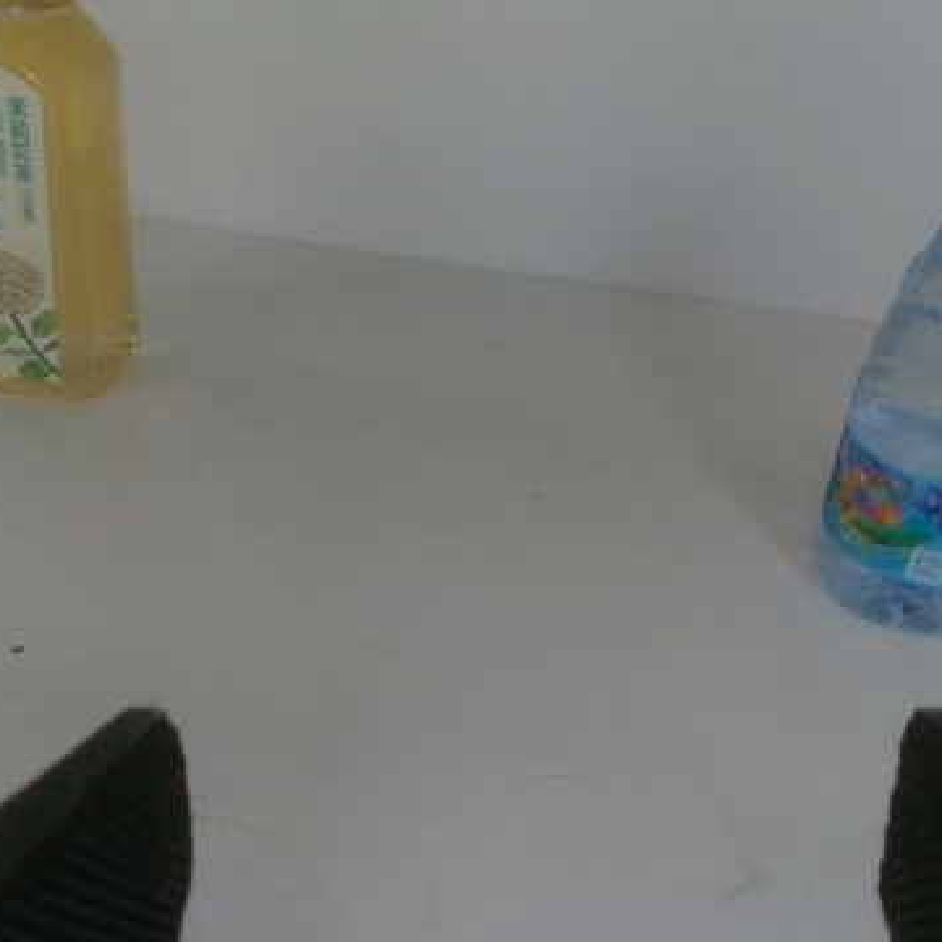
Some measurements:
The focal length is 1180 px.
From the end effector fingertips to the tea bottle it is 36.5 cm.
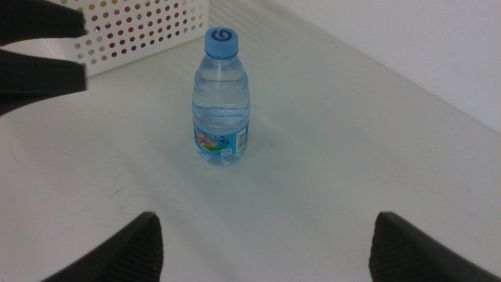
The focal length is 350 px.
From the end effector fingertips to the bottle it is 24.8 cm.
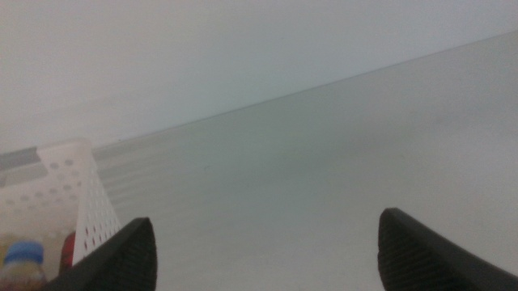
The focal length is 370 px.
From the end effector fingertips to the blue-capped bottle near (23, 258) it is 32.5 cm.
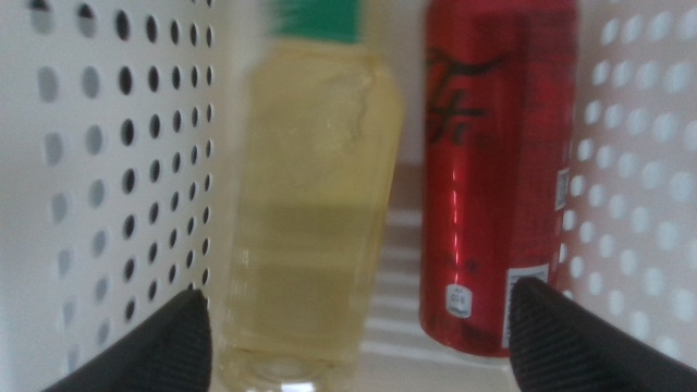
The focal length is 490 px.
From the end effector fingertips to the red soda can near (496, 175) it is 9.4 cm.
